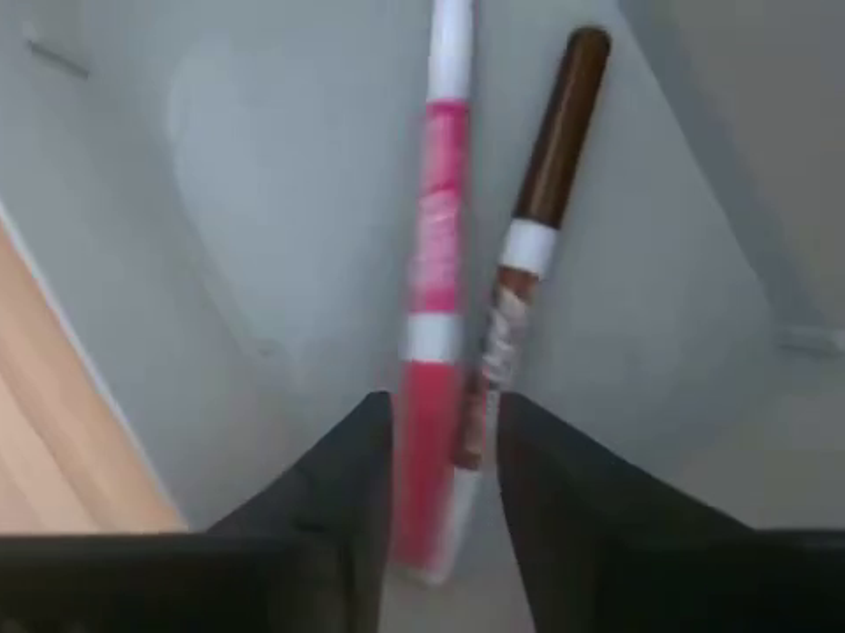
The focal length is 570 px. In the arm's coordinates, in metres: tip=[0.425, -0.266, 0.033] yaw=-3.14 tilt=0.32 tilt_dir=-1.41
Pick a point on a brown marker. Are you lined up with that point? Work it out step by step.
Brown marker: pixel (530, 231)
Spot straight below the gripper: (444, 398)
Offset right in the picture ≈ 0.020 m
Offset up in the picture ≈ 0.039 m
Picture right, in the arm's axes = (cos(yaw), sin(yaw)) = (cos(-3.14), sin(-3.14)) = (-1.000, -0.002)
Picture up, in the arm's axes = (-sin(yaw), cos(yaw)) = (0.002, -1.000)
Move = offset right · picture right + offset up · picture up = 0.020 · (-1.000, -0.002) + 0.039 · (0.002, -1.000) = (-0.020, -0.039) m
New position = tip + move = (0.425, -0.266) + (-0.020, -0.039) = (0.405, -0.305) m
Length of the move = √((-0.020)² + (-0.039)²) = 0.044 m
Lined up (within 0.02 m)? 0.044 ≥ 0.02, so no
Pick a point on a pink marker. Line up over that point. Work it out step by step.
Pink marker: pixel (432, 354)
Spot straight below the gripper: (444, 398)
Offset right in the picture ≈ -0.003 m
Offset up in the picture ≈ 0.010 m
Picture right, in the arm's axes = (cos(yaw), sin(yaw)) = (cos(-3.14), sin(-3.14)) = (-1.000, -0.002)
Picture up, in the arm's axes = (-sin(yaw), cos(yaw)) = (0.002, -1.000)
Move = offset right · picture right + offset up · picture up = -0.003 · (-1.000, -0.002) + 0.010 · (0.002, -1.000) = (0.003, -0.010) m
New position = tip + move = (0.425, -0.266) + (0.003, -0.010) = (0.428, -0.276) m
Length of the move = √(0.003² + (-0.010)²) = 0.010 m
Lined up already (within 0.02 m)? 0.010 < 0.02, so yes
